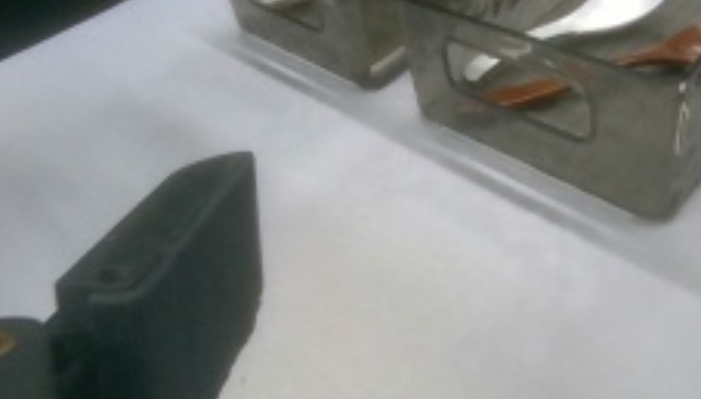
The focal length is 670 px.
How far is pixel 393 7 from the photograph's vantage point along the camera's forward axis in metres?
0.371

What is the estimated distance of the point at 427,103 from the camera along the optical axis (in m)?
0.351

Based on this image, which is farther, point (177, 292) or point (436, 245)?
point (436, 245)

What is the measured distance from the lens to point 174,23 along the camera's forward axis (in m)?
0.520

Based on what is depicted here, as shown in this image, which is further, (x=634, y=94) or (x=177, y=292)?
(x=634, y=94)

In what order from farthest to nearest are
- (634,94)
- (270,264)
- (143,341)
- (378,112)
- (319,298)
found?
(378,112) > (270,264) > (319,298) > (634,94) > (143,341)

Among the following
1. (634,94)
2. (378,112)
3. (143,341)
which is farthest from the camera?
(378,112)

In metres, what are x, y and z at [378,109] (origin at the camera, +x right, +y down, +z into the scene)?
(0.017, -0.051, 0.382)

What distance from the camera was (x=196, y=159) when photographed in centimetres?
39.0

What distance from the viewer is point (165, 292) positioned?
2.81 inches

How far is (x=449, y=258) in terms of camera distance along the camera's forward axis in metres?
0.293

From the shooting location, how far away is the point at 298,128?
0.387m

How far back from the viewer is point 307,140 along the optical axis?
0.377 metres

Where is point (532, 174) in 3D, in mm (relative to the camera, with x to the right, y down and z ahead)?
(88, -12, 314)

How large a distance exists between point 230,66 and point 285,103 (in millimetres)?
68

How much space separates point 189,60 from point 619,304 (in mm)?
336

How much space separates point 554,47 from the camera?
0.831 ft

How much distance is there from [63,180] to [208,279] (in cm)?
35.7

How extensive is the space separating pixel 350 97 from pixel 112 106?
0.163 m

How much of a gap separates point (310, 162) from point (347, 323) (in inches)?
4.28

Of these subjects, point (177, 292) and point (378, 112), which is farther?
point (378, 112)

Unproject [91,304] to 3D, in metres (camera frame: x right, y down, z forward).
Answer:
(-0.024, 0.010, 0.066)

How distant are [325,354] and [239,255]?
0.192 m
